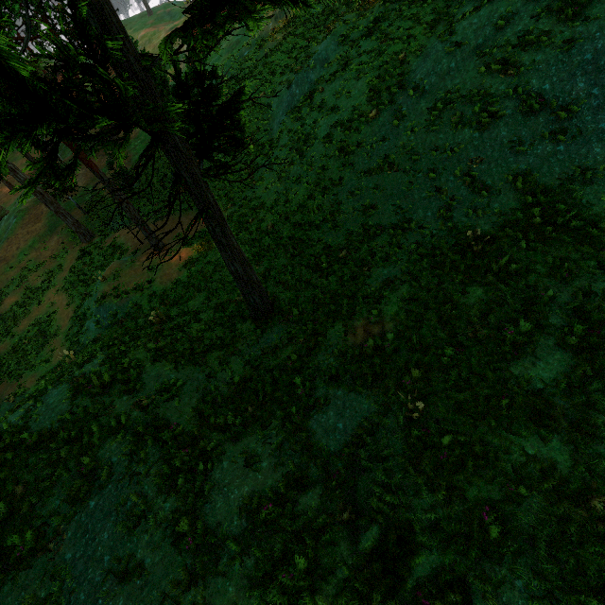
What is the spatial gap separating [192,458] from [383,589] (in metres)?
4.74

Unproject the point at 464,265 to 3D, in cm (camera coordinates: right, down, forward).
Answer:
(489, -113, 913)

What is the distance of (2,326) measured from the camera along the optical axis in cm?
2369

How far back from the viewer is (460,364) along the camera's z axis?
7172mm

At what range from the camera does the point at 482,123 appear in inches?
411

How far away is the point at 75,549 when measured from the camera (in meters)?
6.16

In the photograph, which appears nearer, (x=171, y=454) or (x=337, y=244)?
(x=171, y=454)

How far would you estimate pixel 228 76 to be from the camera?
29.3m

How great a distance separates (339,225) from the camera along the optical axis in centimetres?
1367

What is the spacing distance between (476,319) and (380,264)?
4250 mm

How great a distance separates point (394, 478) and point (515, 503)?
2.00 m

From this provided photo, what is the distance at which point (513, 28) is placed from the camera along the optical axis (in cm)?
1066

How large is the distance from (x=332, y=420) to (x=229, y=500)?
9.68ft

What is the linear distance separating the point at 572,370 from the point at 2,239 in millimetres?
46514

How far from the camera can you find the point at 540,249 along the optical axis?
838 cm

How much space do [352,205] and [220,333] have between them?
26.3 feet

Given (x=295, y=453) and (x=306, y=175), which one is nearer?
(x=295, y=453)

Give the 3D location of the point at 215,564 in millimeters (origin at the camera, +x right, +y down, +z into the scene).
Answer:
(-1582, 4746, 5473)

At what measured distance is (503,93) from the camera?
10250 mm

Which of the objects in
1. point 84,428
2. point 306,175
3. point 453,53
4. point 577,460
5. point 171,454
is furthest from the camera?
point 306,175

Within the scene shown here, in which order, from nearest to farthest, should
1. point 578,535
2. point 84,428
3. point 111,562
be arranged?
point 578,535
point 111,562
point 84,428

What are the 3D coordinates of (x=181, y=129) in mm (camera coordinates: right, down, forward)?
(-4031, -5802, 10117)
